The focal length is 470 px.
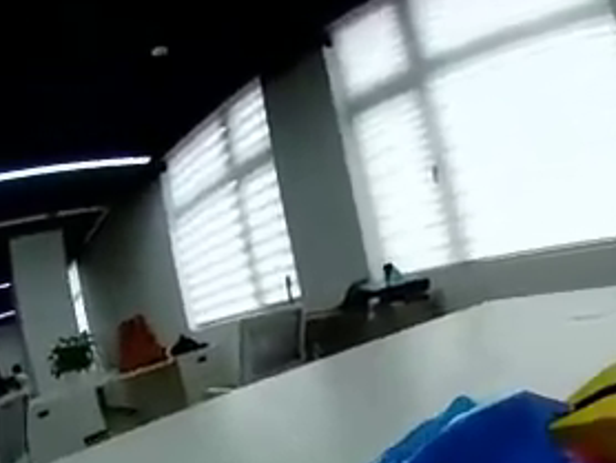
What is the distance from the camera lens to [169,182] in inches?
181.10

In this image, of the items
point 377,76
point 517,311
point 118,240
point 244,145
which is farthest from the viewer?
point 118,240

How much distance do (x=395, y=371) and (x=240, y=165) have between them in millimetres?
3145

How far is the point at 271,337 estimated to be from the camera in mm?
2386

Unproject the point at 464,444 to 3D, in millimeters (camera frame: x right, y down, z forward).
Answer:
(60, 82, 162)

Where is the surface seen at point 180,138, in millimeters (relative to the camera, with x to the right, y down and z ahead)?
(-1234, -942, 4385)

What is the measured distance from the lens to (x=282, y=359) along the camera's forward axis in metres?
2.38

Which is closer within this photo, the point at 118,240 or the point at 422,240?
the point at 422,240

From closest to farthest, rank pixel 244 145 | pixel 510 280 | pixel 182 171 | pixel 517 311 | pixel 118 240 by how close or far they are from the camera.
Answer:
pixel 517 311, pixel 510 280, pixel 244 145, pixel 182 171, pixel 118 240

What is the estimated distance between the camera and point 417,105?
2567mm

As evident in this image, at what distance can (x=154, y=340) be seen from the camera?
3.00 metres

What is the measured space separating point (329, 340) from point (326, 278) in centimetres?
59.7

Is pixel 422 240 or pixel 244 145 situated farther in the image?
pixel 244 145

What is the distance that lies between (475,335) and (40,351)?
15.655 ft

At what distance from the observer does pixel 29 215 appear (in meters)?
4.41

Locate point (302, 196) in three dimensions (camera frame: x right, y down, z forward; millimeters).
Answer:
(-42, -237, 3139)

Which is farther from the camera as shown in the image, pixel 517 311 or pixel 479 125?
pixel 479 125

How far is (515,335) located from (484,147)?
165.2 centimetres

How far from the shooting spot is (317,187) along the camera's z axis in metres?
3.04

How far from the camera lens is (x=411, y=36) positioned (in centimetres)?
260.7

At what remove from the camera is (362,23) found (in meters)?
2.88

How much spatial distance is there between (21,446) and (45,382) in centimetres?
298.4

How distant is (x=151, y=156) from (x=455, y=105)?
3133 millimetres
